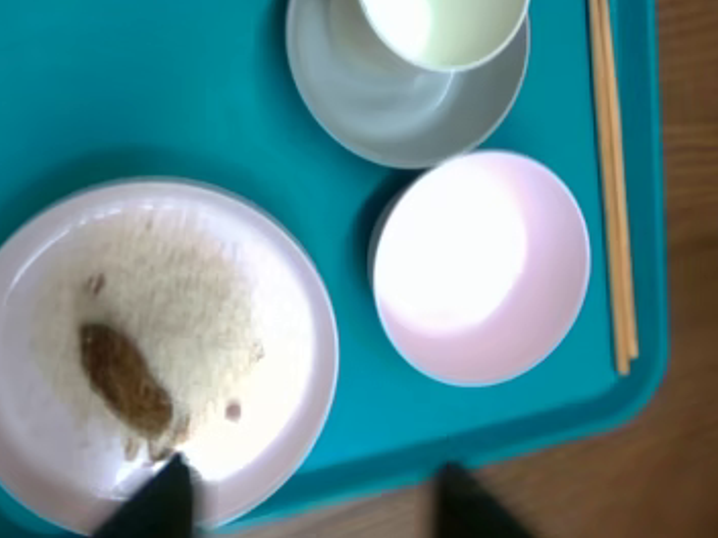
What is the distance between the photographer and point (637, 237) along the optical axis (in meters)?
0.410

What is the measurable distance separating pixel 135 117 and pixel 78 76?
0.033 meters

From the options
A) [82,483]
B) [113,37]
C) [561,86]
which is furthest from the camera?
[561,86]

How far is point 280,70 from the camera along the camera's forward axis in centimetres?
33.7

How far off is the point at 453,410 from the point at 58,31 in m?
0.299

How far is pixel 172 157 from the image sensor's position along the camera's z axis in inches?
12.98

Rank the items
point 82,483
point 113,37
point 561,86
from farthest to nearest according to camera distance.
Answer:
point 561,86 → point 82,483 → point 113,37

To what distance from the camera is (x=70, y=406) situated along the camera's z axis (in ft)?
1.089

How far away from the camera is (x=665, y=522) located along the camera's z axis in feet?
1.544

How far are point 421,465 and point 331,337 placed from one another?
102 millimetres

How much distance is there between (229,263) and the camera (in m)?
0.343

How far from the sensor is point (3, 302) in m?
0.310

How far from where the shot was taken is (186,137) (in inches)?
12.99

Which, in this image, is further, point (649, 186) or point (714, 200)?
point (714, 200)

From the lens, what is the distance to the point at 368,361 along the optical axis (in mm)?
382

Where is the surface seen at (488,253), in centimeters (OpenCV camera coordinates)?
(7.1, -0.9, 37.4)

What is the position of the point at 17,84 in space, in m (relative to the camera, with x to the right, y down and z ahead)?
(-0.163, -0.088, 0.303)

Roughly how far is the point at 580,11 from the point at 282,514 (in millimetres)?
330

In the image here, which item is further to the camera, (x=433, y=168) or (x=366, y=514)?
(x=366, y=514)

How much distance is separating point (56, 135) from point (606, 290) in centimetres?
32.8

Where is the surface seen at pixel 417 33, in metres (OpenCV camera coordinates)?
(0.023, -0.096, 0.269)

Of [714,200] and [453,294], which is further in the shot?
[714,200]

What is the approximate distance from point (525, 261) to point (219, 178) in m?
0.173
